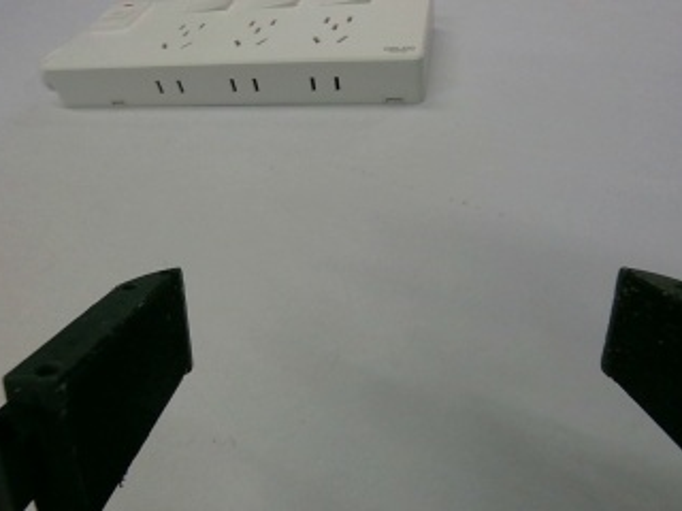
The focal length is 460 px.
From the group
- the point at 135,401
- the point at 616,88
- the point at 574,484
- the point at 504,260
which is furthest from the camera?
the point at 616,88

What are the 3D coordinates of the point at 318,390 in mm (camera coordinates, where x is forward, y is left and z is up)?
(138, 7, -40)

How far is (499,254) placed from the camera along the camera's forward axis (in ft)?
0.53

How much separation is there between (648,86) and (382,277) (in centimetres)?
16.5

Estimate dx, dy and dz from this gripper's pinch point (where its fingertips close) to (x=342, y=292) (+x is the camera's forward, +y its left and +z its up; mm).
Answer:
(48, 11, -6)

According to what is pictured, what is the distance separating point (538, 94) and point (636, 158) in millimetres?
59

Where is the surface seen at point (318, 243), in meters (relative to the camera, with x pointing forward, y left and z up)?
(0.177, 0.008, 0.004)

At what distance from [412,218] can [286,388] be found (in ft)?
0.26

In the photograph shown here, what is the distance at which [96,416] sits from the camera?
6.4cm

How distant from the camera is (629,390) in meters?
0.09

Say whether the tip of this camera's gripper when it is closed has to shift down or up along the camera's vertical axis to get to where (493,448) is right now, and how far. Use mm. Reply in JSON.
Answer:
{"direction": "down", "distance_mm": 44}

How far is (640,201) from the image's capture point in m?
0.17

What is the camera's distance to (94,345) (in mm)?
65

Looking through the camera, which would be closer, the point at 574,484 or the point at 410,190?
the point at 574,484

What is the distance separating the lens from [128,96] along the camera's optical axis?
262 millimetres

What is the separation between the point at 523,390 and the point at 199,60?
21.8 cm

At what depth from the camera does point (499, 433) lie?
0.402 ft

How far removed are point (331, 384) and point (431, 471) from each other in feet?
0.12

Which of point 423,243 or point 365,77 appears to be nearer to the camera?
point 423,243

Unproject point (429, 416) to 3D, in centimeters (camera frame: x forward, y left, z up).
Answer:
(12.8, -2.5, -4.5)

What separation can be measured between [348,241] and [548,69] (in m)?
0.15

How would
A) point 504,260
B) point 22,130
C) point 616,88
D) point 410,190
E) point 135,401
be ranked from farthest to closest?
point 22,130
point 616,88
point 410,190
point 504,260
point 135,401

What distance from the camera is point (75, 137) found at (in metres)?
0.26

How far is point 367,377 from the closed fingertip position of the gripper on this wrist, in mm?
41

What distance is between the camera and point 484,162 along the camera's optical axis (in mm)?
193

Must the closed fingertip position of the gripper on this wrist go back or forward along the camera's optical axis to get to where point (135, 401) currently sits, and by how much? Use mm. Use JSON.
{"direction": "back", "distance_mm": 39}

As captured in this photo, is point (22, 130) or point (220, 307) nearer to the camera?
point (220, 307)
